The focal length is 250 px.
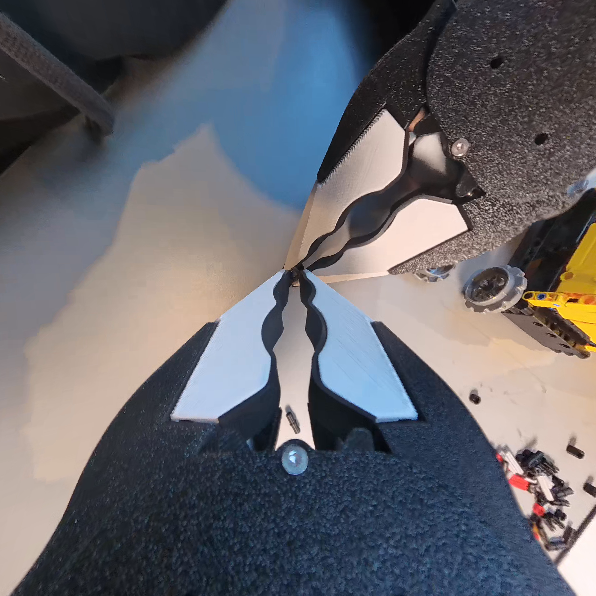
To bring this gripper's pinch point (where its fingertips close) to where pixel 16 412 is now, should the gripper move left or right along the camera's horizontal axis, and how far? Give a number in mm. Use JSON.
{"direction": "left", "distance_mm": 190}

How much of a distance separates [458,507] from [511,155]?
0.377ft

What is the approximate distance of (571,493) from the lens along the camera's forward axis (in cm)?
21.1

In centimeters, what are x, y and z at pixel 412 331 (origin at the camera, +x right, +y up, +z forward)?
(9.1, -2.6, 19.8)

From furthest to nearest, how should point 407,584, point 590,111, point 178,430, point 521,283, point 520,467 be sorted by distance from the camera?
point 520,467
point 521,283
point 590,111
point 178,430
point 407,584

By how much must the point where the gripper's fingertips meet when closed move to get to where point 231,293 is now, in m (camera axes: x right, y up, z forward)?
(-0.048, -0.011, 0.029)

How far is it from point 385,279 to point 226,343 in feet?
0.477

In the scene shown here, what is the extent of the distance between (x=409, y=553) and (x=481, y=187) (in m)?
0.119

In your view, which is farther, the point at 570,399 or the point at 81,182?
the point at 570,399

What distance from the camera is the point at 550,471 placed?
0.682 feet

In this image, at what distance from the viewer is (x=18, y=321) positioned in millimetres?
167

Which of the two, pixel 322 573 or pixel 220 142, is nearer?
pixel 322 573

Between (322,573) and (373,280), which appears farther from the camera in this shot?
(373,280)

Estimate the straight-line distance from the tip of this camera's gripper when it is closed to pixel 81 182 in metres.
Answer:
0.160

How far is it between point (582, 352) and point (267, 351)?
0.247 m

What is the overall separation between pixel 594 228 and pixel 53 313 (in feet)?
1.197

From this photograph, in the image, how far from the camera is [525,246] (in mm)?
194

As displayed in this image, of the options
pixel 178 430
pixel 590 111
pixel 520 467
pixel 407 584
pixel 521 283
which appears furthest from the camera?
pixel 520 467

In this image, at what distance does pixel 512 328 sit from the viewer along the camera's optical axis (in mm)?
207

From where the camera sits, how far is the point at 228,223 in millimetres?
180

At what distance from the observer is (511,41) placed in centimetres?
8.0

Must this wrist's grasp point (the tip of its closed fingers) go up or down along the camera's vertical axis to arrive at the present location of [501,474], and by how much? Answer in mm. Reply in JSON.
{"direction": "down", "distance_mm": 52}

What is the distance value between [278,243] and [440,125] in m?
0.115

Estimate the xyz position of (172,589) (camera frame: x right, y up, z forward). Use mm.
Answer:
(-19, -43, 37)

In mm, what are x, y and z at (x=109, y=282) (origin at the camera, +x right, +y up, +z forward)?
(-130, 11, 173)

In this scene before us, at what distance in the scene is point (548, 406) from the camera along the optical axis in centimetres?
21.3

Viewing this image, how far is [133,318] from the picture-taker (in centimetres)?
17.5
